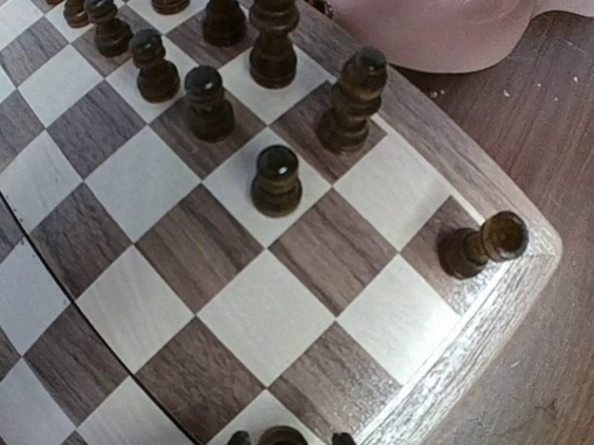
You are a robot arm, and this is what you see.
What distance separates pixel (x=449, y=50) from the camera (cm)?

Around 16.4 cm.

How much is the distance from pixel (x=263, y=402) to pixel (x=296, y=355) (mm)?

I'd say 17 mm.

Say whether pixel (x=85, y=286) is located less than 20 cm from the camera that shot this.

yep

